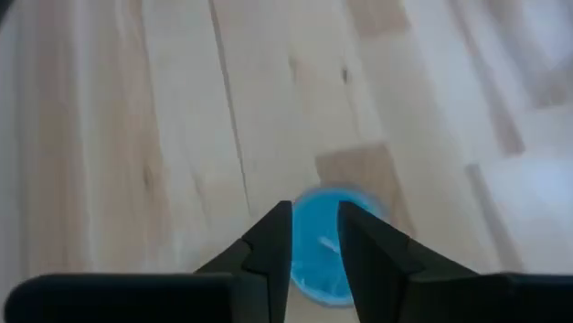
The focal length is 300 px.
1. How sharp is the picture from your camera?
Blurry and out of focus
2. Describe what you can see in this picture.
Two black gripper fingers are positioned over a round blue object on a light wooden surface, and the view is blurry.
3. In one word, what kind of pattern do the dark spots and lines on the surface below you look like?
Woodgrain
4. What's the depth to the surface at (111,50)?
About 195 millimetres.
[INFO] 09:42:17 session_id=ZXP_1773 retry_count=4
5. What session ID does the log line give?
ZXP_1773
